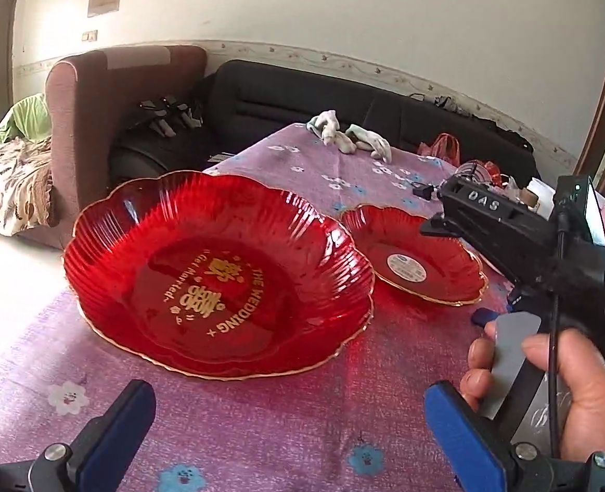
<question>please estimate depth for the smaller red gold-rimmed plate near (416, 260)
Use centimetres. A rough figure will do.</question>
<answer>about 33 centimetres</answer>
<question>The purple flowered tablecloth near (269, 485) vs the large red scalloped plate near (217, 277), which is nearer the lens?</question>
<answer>the purple flowered tablecloth</answer>
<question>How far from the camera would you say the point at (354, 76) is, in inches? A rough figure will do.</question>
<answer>about 62 inches</answer>
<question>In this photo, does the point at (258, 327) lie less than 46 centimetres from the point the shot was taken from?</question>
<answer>yes</answer>
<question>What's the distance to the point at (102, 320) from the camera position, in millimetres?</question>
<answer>about 135 millimetres</answer>
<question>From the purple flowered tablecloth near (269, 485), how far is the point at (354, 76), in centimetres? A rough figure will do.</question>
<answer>about 183 centimetres</answer>
